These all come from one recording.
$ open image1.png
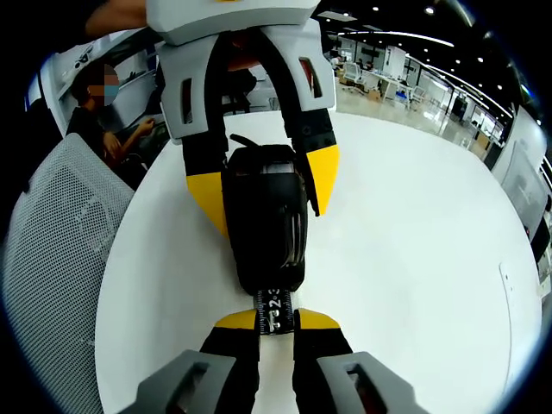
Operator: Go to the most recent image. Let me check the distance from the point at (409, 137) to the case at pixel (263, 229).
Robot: It's about 44.5 cm.
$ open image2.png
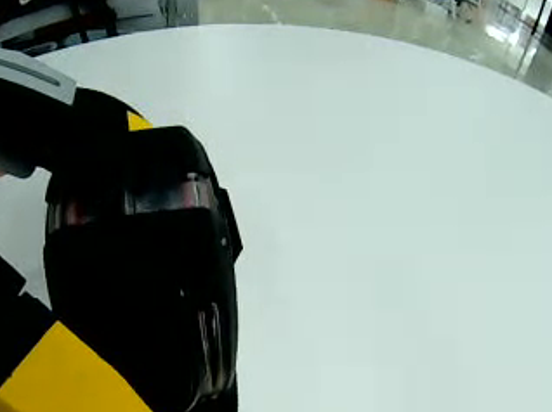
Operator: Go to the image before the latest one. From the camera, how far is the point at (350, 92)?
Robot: Close to 277.4 cm.
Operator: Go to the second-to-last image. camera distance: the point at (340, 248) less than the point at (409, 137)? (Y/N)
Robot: Y
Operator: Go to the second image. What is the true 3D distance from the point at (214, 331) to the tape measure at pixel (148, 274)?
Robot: Approximately 1.9 cm.
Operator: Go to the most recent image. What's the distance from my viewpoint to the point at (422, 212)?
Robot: That's 21.5 cm.
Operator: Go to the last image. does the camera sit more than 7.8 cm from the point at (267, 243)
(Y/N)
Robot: Y
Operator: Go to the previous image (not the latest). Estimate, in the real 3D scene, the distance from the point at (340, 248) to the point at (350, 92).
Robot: About 387.0 cm, straight-line.
